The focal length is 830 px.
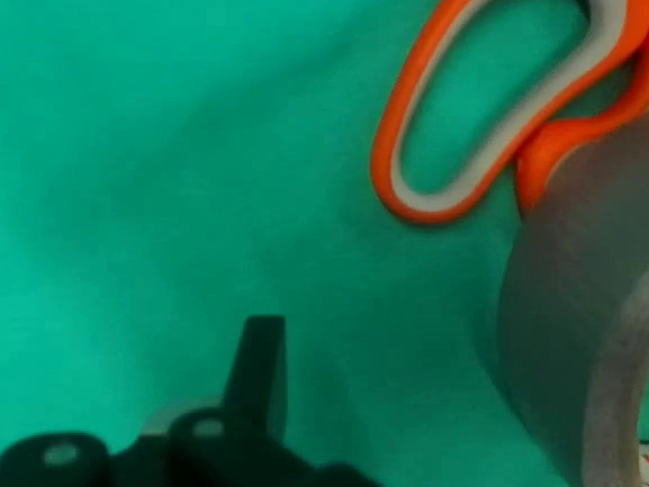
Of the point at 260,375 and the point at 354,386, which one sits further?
the point at 354,386

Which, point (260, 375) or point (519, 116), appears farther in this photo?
point (519, 116)

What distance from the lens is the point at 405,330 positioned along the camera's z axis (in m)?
0.201

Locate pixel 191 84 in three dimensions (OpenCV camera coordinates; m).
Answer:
(-0.029, -0.035, 0.185)

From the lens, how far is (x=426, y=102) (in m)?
0.187

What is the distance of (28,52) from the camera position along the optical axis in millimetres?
183

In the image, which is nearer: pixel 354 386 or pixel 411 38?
pixel 411 38

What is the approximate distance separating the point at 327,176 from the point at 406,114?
0.077 feet

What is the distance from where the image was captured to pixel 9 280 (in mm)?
196

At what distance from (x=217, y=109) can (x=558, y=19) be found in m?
0.079

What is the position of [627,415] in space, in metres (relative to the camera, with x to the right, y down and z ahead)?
(0.052, 0.029, 0.140)

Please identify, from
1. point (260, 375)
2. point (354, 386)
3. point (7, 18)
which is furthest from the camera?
point (354, 386)

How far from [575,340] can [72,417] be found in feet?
0.409

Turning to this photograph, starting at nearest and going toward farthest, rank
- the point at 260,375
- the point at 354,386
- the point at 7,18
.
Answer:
the point at 260,375, the point at 7,18, the point at 354,386

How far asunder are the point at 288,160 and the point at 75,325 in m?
0.065

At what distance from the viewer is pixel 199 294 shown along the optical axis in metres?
0.198

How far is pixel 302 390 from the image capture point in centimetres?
20.5

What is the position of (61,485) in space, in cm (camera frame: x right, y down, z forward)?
(-3.2, 2.9, 10.2)

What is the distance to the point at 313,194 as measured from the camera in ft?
0.628

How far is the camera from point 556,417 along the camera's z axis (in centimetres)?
15.2

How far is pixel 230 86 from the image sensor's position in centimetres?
18.5

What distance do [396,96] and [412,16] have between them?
0.018m
